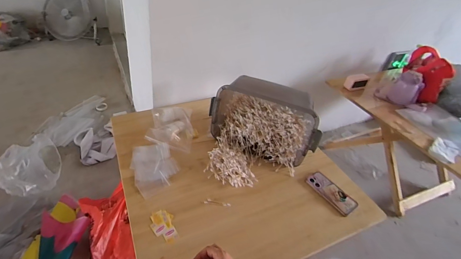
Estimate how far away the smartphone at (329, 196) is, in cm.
87.5
